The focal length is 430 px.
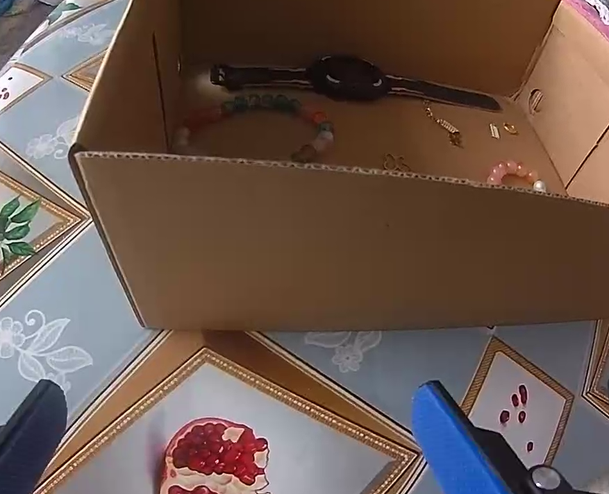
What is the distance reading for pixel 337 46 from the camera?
29.8cm

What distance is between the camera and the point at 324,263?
142 mm

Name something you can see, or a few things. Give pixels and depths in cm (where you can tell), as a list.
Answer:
- fruit-patterned bench [12,317]: 17.4 cm
- multicoloured bead bracelet [269,119]
- black watch [348,78]: 29.0 cm
- cardboard box [373,254]: 13.9 cm

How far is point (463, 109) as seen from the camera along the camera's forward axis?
0.319m

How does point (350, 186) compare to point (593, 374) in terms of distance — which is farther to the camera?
point (593, 374)

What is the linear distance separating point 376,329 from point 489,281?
63mm

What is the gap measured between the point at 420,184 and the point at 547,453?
0.571 feet

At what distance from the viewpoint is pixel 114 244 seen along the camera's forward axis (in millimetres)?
125

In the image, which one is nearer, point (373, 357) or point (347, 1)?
point (373, 357)

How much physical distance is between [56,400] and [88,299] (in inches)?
4.30

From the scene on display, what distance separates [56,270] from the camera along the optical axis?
0.193 metres

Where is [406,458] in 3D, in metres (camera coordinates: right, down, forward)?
(0.049, 0.093, 0.172)

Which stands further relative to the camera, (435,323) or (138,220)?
(435,323)

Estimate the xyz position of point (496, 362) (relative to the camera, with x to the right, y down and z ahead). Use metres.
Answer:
(0.104, 0.059, 0.205)

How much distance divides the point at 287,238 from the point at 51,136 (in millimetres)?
211

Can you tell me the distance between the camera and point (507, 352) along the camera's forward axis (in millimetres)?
210

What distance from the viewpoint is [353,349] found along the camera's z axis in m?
0.197

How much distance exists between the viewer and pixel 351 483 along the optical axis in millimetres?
163
